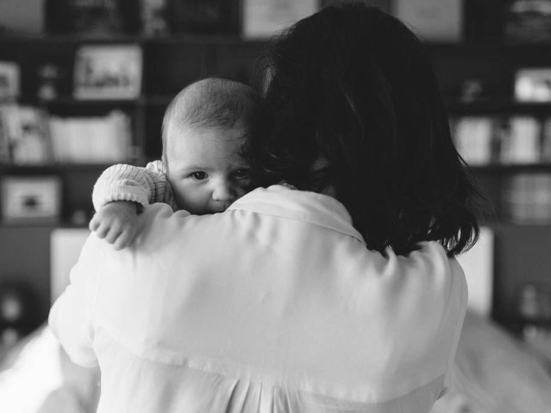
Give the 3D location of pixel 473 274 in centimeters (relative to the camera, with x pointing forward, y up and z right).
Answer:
(367, -39, 114)

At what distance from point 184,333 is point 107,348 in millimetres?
92

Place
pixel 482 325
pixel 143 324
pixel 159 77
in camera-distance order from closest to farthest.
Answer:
pixel 143 324 → pixel 482 325 → pixel 159 77

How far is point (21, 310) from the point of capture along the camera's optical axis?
351 centimetres

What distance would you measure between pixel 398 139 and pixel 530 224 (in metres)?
3.30

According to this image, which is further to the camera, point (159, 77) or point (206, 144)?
point (159, 77)

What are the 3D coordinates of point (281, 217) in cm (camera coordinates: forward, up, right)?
(70, -1, 1)

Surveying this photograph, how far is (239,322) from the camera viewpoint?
659mm

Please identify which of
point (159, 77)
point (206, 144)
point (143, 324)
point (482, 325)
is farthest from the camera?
point (159, 77)

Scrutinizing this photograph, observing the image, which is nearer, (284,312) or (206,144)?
(284,312)

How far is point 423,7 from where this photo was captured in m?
3.65

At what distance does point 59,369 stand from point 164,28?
2.03 m

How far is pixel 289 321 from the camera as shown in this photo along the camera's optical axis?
66 centimetres

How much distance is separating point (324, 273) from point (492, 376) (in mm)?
2229

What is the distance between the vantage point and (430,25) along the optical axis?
144 inches

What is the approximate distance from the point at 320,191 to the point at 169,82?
3.15 meters

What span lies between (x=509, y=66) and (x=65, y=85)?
2.66 m

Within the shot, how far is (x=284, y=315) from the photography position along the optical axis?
2.17ft

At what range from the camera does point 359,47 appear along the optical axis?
0.74m

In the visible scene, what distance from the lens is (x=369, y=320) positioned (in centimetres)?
67

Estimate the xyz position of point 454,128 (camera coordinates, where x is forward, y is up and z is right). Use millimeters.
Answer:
(3523, 434, 993)

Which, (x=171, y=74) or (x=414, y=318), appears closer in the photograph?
(x=414, y=318)

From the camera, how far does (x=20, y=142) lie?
3459 mm
